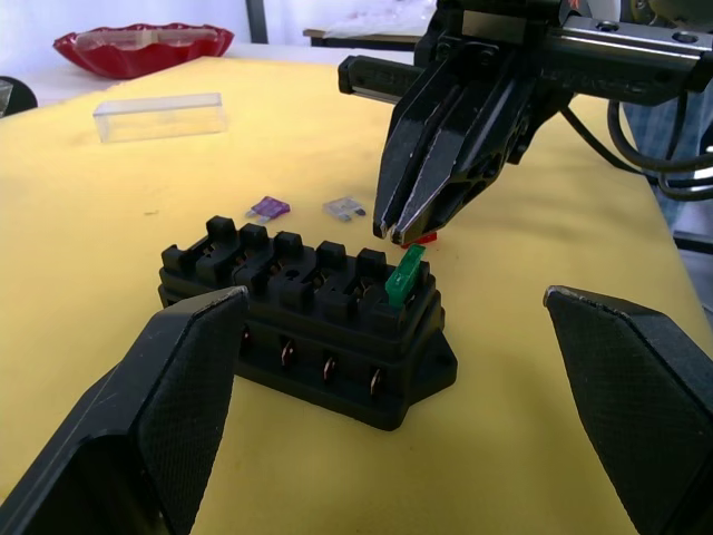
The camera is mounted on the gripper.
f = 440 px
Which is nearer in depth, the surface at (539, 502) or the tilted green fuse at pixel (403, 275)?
surface at (539, 502)

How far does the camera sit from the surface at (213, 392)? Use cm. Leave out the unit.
8.0

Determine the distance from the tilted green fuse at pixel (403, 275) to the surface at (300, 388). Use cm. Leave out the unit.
4.7

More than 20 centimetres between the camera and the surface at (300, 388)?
no

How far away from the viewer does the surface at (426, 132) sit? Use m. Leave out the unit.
0.119

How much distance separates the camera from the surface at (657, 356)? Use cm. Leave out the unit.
6.6

